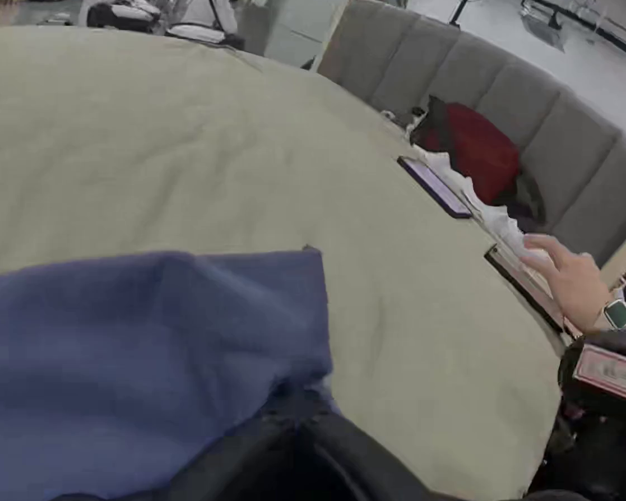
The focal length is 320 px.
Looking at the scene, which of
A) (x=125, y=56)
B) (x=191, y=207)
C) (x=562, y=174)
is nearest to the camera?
(x=191, y=207)

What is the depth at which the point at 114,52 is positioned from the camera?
44.6 centimetres

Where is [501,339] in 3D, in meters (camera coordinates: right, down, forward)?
(0.184, 0.085, 0.269)

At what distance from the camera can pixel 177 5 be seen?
2805 mm

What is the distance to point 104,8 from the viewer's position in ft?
6.76

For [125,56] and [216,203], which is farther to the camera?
[125,56]

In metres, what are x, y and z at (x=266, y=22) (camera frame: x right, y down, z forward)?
(-0.429, -2.254, 2.612)

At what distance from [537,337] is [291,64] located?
3220 mm

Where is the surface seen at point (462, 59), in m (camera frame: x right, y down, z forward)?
(0.398, -0.505, 0.690)

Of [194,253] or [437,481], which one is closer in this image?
[437,481]

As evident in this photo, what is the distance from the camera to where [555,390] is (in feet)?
0.79

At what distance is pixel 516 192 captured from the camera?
61.2 centimetres

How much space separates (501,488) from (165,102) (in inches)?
19.17

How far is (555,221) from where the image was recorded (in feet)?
1.88

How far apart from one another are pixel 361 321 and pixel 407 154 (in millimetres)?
507

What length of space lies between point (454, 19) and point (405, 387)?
1.58 meters

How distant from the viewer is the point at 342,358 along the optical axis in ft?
0.57

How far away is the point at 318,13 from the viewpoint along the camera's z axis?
2509mm

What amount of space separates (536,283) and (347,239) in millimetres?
347

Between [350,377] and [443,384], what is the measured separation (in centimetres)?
7.4

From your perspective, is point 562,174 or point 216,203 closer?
point 216,203

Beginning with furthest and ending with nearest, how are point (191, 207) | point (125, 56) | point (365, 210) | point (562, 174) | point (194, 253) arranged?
point (562, 174) → point (125, 56) → point (365, 210) → point (191, 207) → point (194, 253)

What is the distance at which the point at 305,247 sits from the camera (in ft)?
0.77
